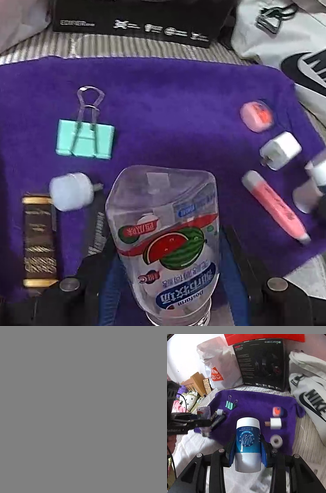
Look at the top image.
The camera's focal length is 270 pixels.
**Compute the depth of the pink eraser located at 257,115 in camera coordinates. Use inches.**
about 10.6in

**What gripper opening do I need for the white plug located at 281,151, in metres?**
about 0.028m

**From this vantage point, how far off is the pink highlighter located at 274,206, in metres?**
about 0.226m

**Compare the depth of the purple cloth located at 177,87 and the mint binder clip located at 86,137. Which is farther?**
the purple cloth

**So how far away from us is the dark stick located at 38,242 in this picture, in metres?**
about 0.151m

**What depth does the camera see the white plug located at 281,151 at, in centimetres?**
about 24.5cm

